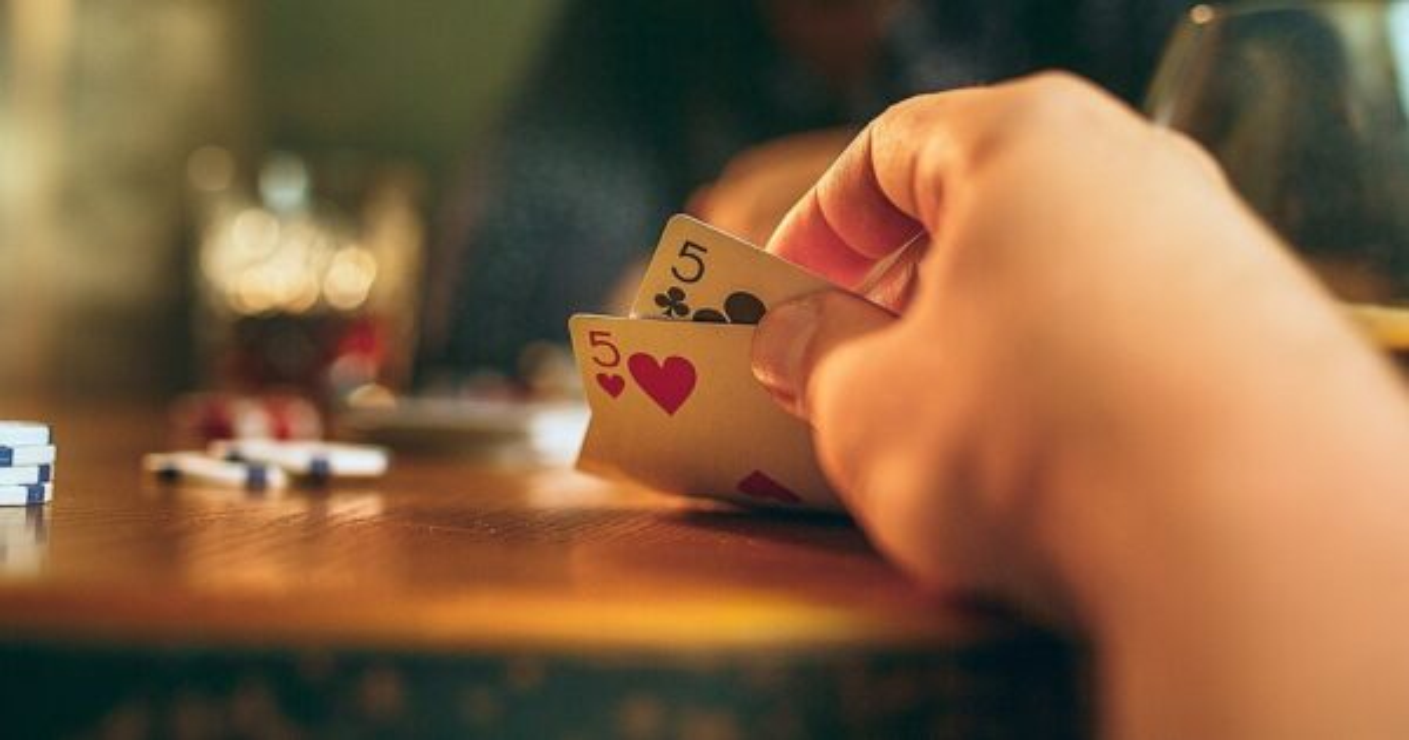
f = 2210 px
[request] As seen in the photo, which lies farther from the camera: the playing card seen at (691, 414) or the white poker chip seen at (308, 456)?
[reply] Of the playing card seen at (691, 414) and the white poker chip seen at (308, 456), the camera is farther from the white poker chip.
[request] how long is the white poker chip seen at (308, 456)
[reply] Judging from the image, the white poker chip seen at (308, 456) is about 0.042 meters long.
